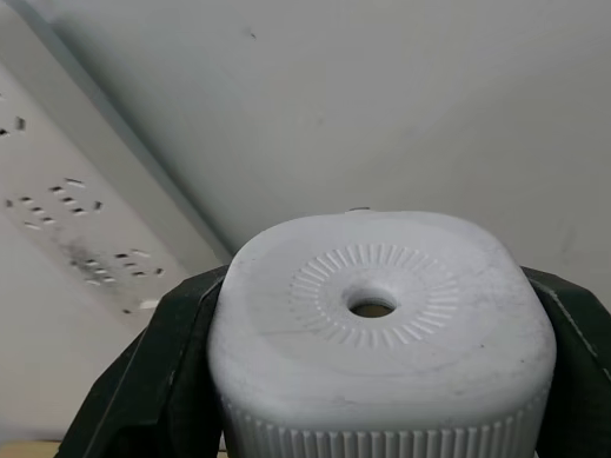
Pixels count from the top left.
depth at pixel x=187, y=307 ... 7.6 centimeters
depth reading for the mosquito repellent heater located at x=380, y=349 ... 6.6 centimeters
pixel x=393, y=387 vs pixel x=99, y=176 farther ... pixel x=99, y=176
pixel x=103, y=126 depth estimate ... 17.1 centimeters
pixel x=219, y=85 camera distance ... 16.9 centimeters
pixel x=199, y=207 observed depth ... 20.9 centimeters
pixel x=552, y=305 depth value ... 7.3 centimeters
